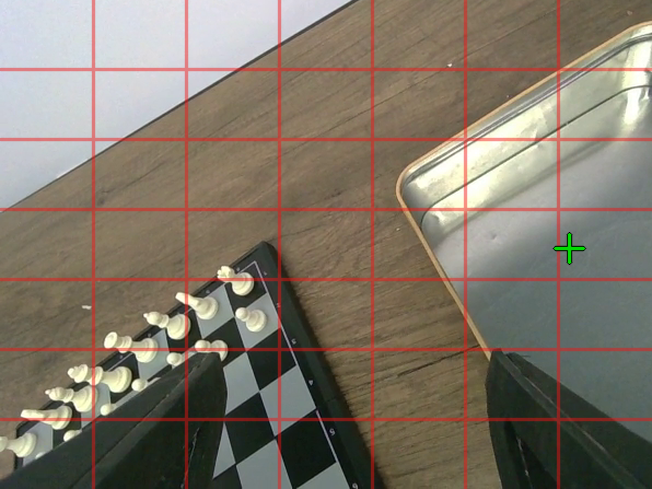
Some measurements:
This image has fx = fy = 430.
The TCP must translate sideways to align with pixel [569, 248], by 13.1 centimeters to the right.
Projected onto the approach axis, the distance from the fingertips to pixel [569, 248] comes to 15.7 centimeters.
